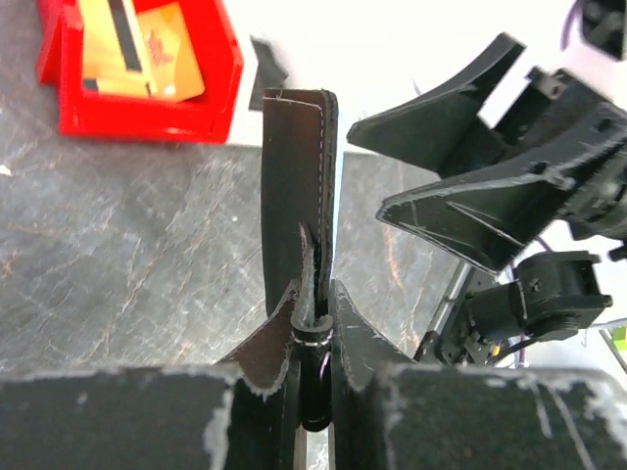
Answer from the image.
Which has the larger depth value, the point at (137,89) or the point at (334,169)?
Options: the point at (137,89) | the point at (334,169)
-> the point at (137,89)
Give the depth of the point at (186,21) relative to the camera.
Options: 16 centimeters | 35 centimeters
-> 35 centimeters
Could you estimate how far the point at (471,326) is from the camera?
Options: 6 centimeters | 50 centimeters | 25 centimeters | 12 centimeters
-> 50 centimeters
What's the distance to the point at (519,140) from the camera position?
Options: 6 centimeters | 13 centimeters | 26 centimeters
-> 26 centimeters
